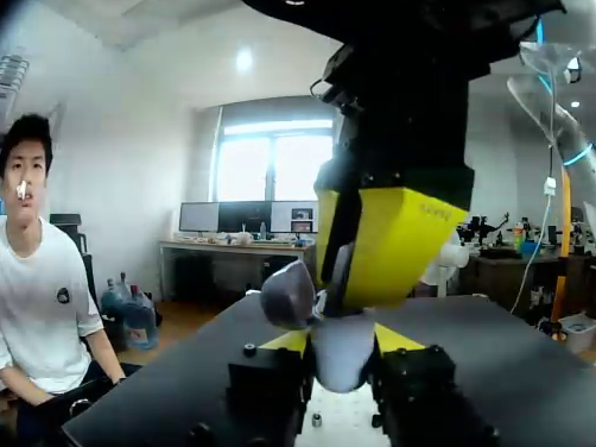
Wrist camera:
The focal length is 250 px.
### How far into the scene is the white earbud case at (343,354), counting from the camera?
0.09 m

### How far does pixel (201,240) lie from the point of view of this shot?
2.49 m

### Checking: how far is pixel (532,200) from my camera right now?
2.06 m

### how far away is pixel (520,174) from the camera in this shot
2.13 m

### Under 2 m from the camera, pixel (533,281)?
yes

